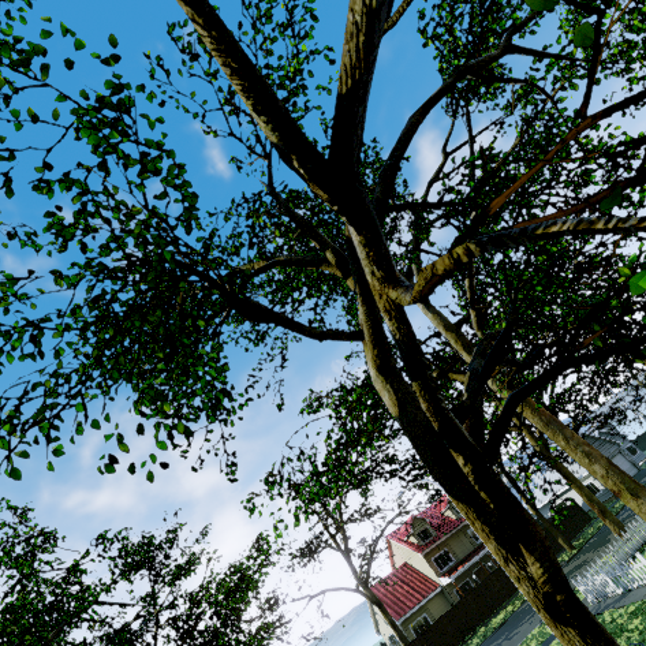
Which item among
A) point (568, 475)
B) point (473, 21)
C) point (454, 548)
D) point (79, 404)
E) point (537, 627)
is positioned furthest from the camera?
point (454, 548)

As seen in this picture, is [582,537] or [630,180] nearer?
[630,180]

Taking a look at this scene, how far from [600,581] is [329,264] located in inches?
822

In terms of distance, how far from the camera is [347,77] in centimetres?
145

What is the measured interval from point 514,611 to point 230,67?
37.4 meters

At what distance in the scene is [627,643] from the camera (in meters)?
13.8

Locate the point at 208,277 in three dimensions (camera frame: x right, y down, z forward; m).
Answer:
(-1.27, -0.49, 4.87)

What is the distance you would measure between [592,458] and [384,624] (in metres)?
30.6

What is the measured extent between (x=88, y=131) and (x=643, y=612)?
20.9 meters

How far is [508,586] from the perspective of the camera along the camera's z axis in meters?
34.5

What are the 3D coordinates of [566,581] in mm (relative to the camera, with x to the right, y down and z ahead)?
(2137, 2278, 3764)

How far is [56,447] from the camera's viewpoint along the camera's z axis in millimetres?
3532

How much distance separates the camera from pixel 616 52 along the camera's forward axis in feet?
27.5

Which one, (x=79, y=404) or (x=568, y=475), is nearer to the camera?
(x=79, y=404)

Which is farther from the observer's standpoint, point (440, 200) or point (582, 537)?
point (582, 537)

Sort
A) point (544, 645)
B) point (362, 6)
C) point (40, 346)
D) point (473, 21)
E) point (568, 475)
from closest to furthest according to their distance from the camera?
point (362, 6), point (40, 346), point (473, 21), point (544, 645), point (568, 475)

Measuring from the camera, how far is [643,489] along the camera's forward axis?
17828 mm

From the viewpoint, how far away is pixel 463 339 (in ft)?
76.0

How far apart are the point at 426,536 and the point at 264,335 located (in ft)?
80.9

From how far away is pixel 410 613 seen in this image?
120ft

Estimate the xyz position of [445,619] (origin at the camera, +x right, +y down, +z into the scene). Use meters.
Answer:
(9.26, 22.42, 32.12)

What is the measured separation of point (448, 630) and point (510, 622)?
20.1 feet

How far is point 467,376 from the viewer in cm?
582
